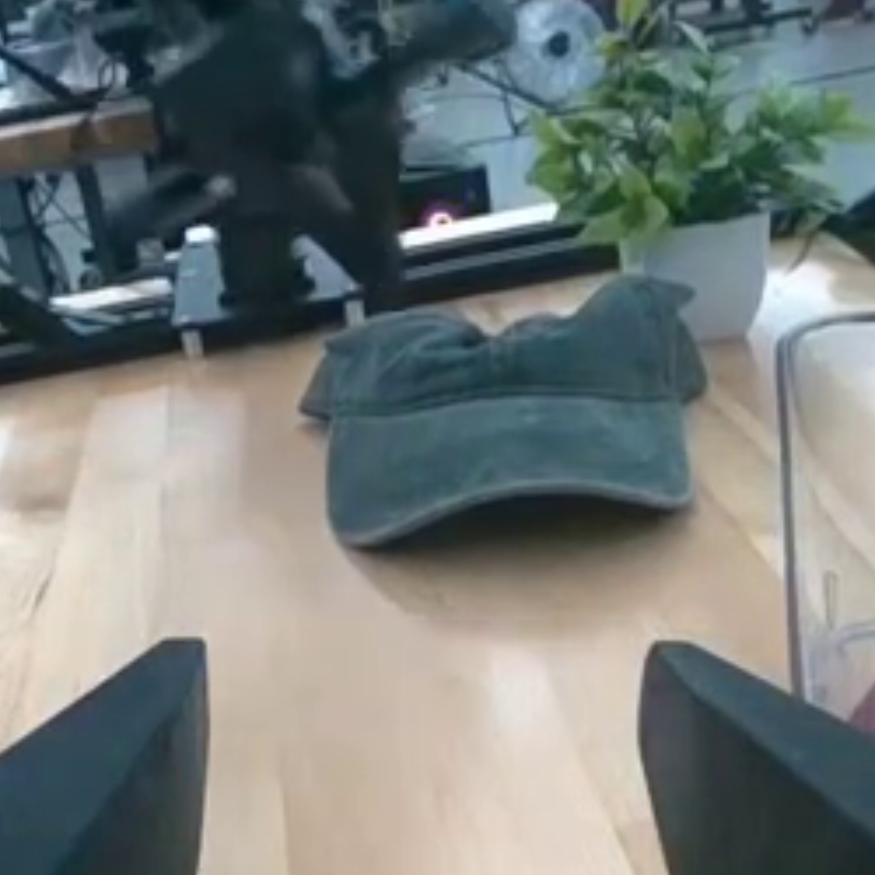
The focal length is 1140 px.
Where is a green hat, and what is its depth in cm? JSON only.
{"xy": [516, 411], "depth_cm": 48.2}
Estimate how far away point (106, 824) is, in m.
0.071
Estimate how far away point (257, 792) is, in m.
0.365
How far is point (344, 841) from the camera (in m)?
0.339
